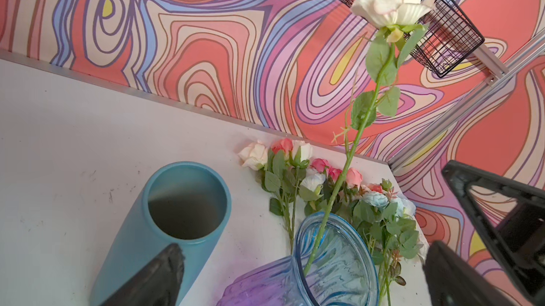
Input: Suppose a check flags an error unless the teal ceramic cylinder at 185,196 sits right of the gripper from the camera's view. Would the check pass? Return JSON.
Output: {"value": "no"}
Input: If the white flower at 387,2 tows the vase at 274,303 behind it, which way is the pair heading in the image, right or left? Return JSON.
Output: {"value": "right"}
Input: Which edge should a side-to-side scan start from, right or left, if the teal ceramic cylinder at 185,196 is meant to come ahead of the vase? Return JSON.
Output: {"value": "left"}
